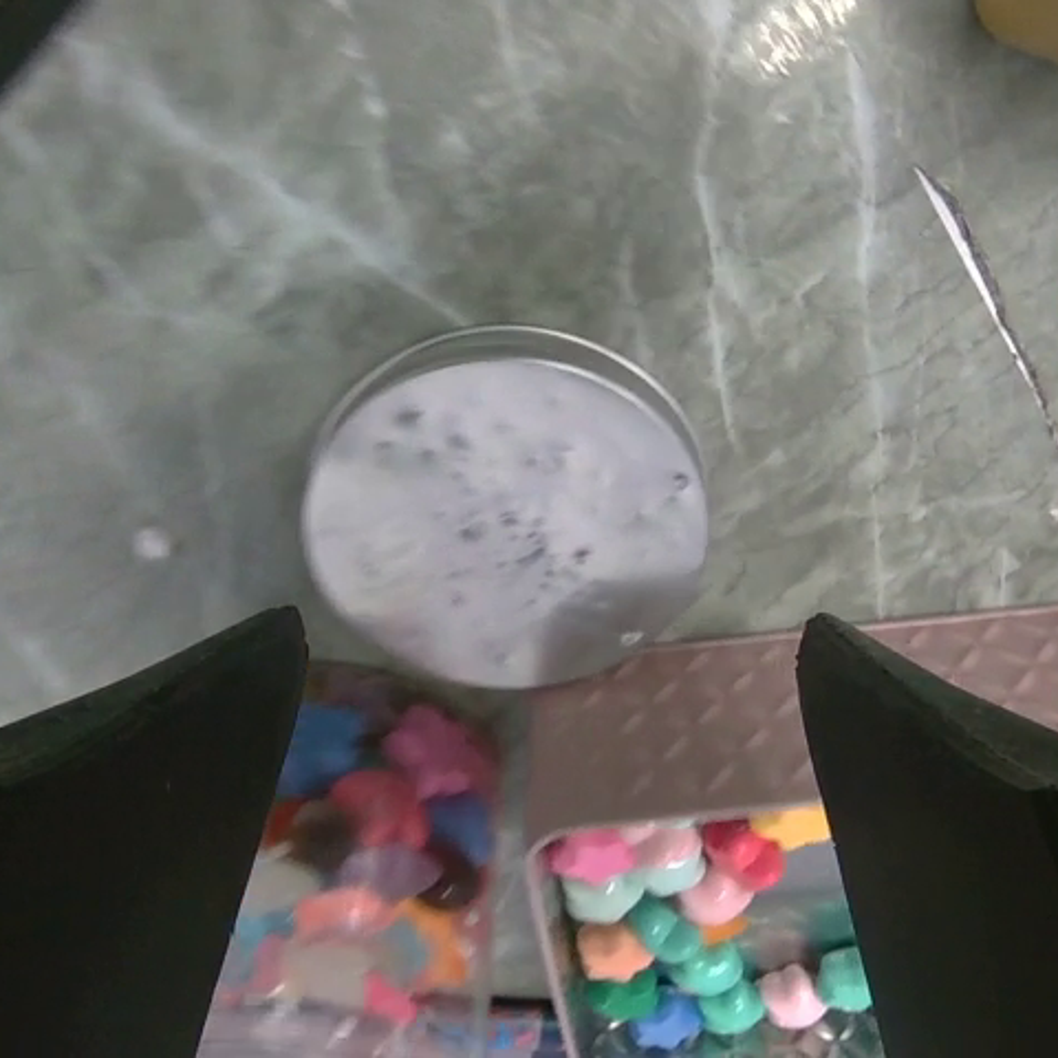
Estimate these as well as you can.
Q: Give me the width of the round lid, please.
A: To fit around the round lid, the fingers should spread 82 mm.
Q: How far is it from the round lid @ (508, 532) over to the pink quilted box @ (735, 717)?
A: A string stretched from the round lid to the pink quilted box would measure 65 mm.
